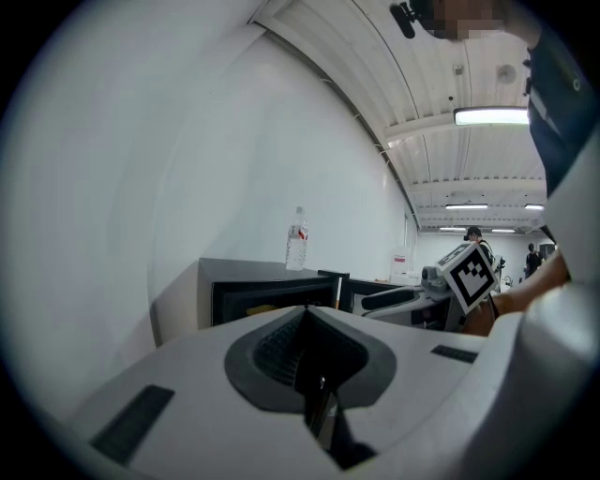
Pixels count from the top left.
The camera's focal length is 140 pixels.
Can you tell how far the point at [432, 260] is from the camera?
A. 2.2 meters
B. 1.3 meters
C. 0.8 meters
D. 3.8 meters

D. 3.8 meters

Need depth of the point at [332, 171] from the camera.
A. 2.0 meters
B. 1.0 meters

B. 1.0 meters

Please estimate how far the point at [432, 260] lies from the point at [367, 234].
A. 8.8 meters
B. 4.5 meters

B. 4.5 meters

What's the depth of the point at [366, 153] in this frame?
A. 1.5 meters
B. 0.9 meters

A. 1.5 meters

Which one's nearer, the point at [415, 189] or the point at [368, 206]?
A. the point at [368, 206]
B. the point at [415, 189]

A. the point at [368, 206]

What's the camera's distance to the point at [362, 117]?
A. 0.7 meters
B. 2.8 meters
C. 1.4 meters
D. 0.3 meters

C. 1.4 meters

